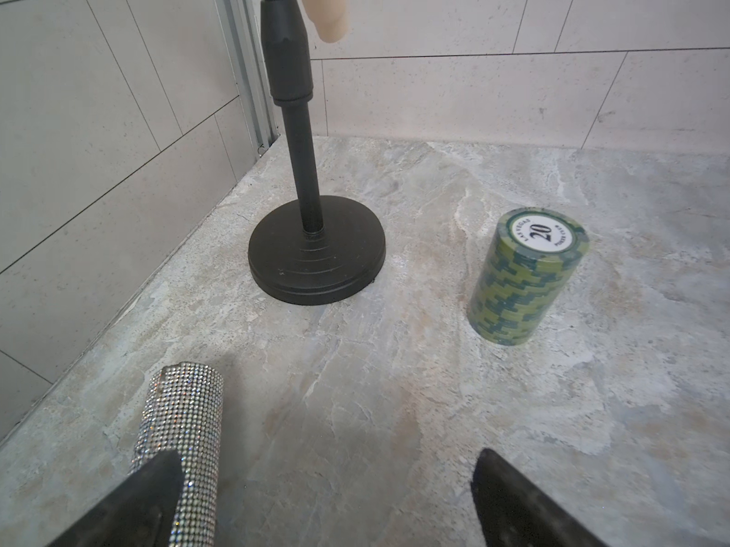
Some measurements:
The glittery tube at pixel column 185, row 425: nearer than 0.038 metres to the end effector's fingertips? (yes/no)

no

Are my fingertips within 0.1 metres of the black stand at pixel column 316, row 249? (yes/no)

no

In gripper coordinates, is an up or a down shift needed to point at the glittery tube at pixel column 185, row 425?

down

